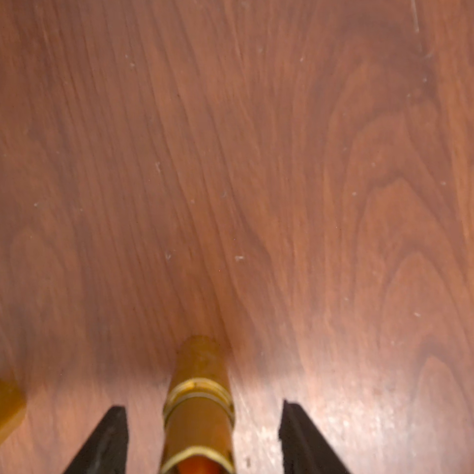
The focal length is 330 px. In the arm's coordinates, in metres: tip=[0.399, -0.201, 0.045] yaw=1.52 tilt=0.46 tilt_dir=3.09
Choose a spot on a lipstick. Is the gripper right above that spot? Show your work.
Lipstick: pixel (196, 435)
Where the gripper would land: (208, 416)
Gap right in the picture: about -0.002 m
Gap up in the picture: about 0.009 m (as if seen from straight overhead; perspective puts the point's pixel below the landing spot)
Picture right, in the arm's axes = (cos(yaw), sin(yaw)) = (cos(1.52), sin(1.52)) = (0.051, 0.999)
Picture up, in the arm's axes = (-sin(yaw), cos(yaw)) = (-0.999, 0.051)
Move = gap right * picture right + gap up * picture up = -0.002 * (0.051, 0.999) + 0.009 * (-0.999, 0.051) = (-0.009, -0.002) m
Goal = tip + move = (0.399, -0.201) + (-0.009, -0.002) = (0.390, -0.203) m
Distance to move = sqrt((-0.009)^2 + (-0.002)^2) = 0.009 m
Lined up (within 0.02 m)? 0.009 < 0.02, so yes
